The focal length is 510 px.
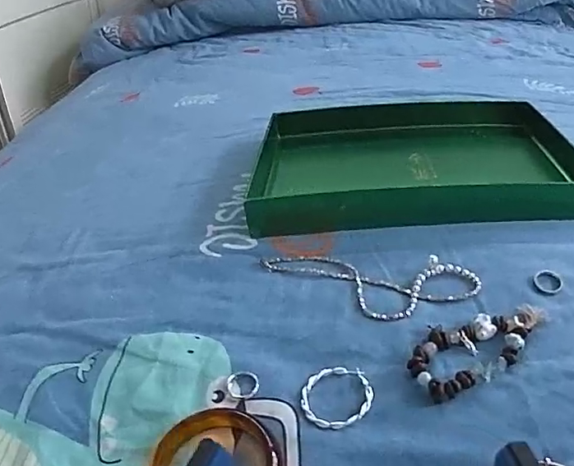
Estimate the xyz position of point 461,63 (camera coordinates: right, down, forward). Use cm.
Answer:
(30.5, -31.9, 85.0)

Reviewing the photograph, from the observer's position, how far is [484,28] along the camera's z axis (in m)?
1.173

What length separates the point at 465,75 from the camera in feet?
2.544

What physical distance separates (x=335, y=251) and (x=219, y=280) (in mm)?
89

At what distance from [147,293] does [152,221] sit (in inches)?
4.43

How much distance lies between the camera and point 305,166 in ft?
1.677

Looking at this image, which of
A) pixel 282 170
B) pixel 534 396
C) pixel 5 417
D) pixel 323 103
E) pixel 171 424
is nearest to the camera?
pixel 534 396

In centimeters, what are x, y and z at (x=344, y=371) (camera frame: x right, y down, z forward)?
(3.3, 8.0, 28.3)

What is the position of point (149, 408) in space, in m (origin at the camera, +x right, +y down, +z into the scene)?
(-0.086, 0.103, 0.286)

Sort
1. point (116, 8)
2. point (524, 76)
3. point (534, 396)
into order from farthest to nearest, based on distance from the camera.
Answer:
point (116, 8) > point (524, 76) > point (534, 396)

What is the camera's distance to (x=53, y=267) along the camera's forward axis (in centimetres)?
43.8

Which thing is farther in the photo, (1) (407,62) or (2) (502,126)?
(1) (407,62)

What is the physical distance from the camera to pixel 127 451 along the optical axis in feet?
0.871

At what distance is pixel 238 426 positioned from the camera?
0.858 feet

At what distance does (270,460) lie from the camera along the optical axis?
0.779 ft

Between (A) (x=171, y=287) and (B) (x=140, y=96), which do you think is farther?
(B) (x=140, y=96)

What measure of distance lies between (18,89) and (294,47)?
945 mm

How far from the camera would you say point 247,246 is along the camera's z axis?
1.313ft

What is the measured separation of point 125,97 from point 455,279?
81.3 centimetres

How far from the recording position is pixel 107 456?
10.43 inches

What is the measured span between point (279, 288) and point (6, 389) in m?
0.219

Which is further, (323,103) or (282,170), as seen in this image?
(323,103)

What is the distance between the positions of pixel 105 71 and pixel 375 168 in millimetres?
1091
